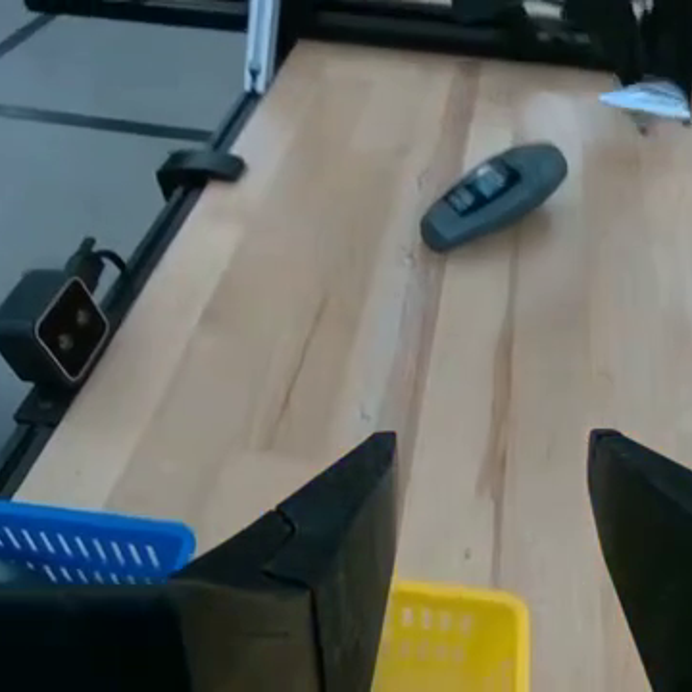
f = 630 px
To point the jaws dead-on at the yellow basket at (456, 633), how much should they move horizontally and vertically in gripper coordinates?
2 millimetres to the left / 122 millimetres down
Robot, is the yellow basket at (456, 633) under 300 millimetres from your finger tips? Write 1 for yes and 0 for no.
1
